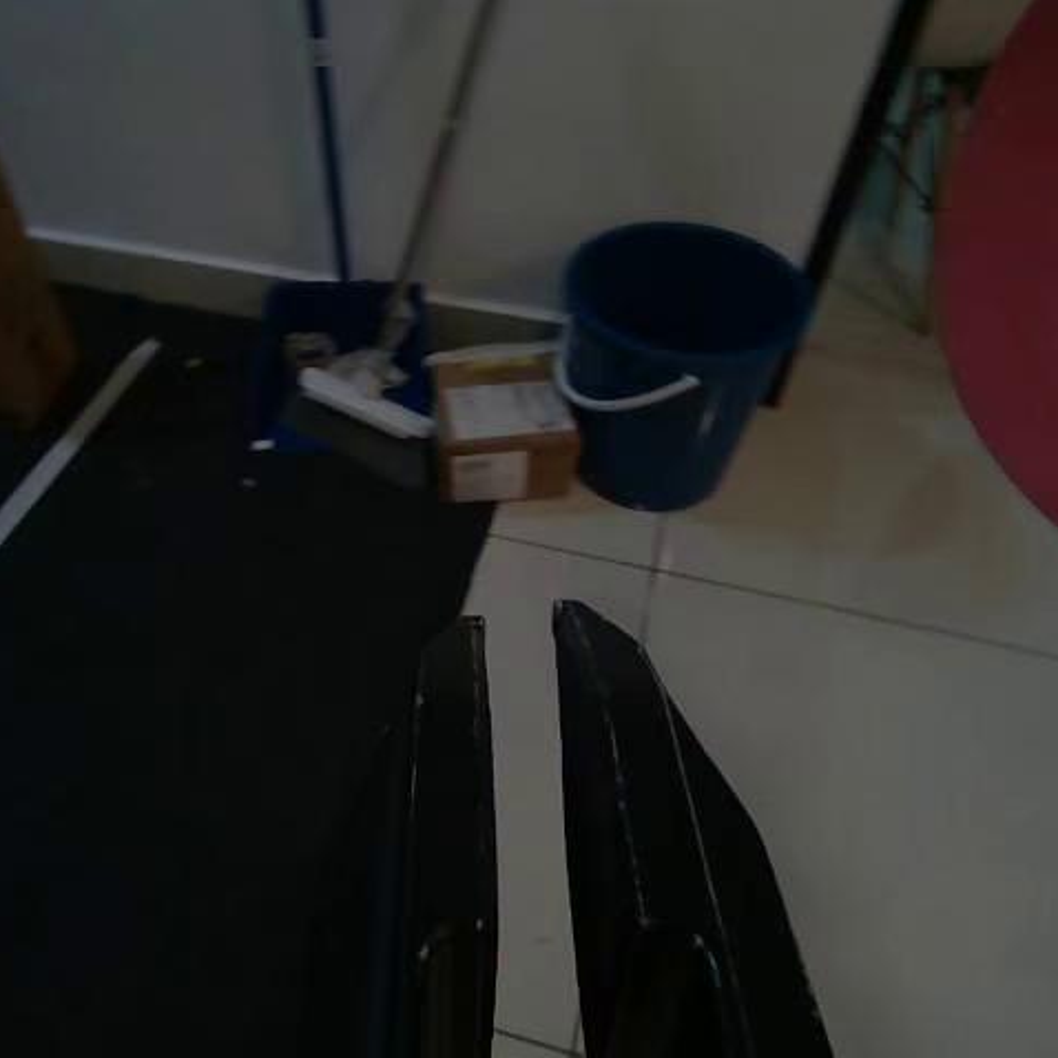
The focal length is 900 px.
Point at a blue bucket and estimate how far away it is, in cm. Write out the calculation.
Pixel: (682, 406)
Endpoints: (567, 306), (752, 410)
Span in pixels = √((752 − 567)² + (410 − 306)²) = 212 px
Actual span ≈ 25.0 cm
Depth = focal length × actual span ÷ span in pixels = 900 × 25.0 ÷ 212 = 106.1 cm
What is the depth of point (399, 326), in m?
1.312
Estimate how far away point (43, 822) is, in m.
0.915
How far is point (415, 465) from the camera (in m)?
1.189
